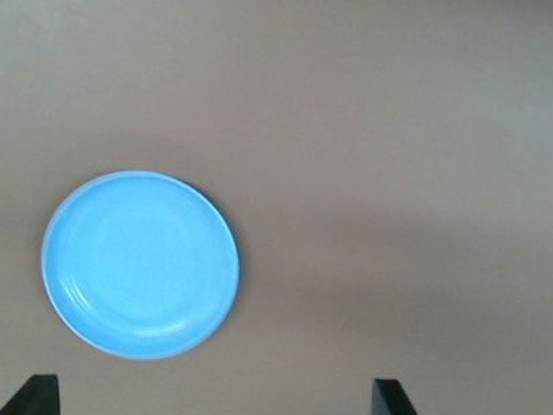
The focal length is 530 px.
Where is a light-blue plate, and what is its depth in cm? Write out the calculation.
Pixel: (140, 260)
Opposite edges: (41, 265), (238, 265)
Size in the image = 238 - 41 = 197 px
Real size ≈ 20.2 cm
Depth = focal length × real size / size in the image = 530 × 20.2 / 197 = 54.3 cm
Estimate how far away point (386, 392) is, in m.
0.135
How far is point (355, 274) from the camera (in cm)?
56.7
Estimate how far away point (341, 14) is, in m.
0.518
